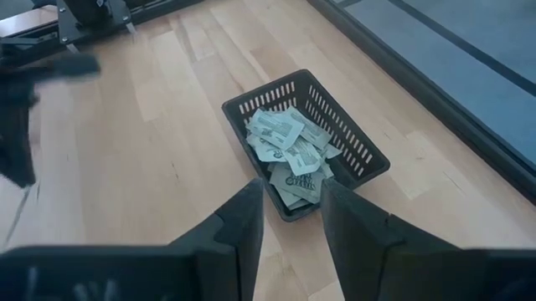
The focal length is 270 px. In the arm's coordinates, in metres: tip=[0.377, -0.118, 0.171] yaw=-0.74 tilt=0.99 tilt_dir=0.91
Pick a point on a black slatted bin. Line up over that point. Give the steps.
Black slatted bin: at (296, 90)
Spot straight below the gripper: (300, 281)
Offset right in the image ≈ 0.009 m
Offset up in the image ≈ 0.209 m
Image right, in the arm's axes = (cos(yaw), sin(yaw)) = (cos(-0.74), sin(-0.74)) = (0.738, -0.674)
Image up, in the arm's axes = (-sin(yaw), cos(yaw)) = (0.674, 0.738)
Move = offset right × image right + offset up × image up = 0.009 × (0.738, -0.674) + 0.209 × (0.674, 0.738) = (0.148, 0.148) m
Target = tip + move = (0.377, -0.118) + (0.148, 0.148) = (0.525, 0.030) m
Distance to move = √(0.148² + 0.148²) = 0.209 m
Already lined up (within 0.02 m)? 0.209 ≥ 0.02, so no
